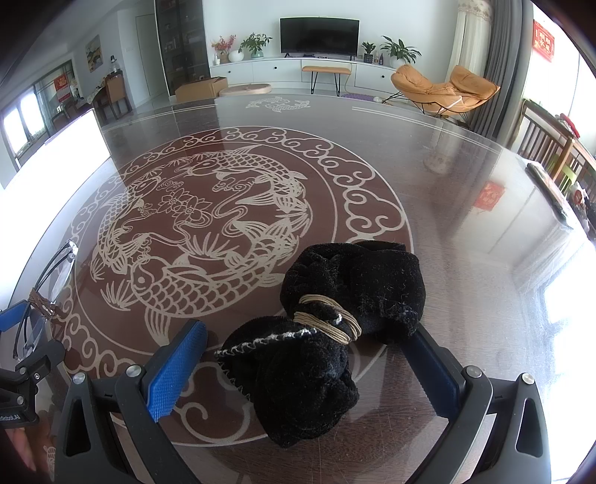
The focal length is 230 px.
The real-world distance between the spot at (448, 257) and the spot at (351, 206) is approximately 3.3 in.
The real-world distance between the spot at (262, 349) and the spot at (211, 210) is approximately 4.9 in.
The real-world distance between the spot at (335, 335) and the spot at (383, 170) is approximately 7.0 in.
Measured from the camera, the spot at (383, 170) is 8.0 in away.
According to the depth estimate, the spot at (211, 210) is 6.6 in from the camera.
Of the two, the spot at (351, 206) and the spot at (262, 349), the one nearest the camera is the spot at (262, 349).
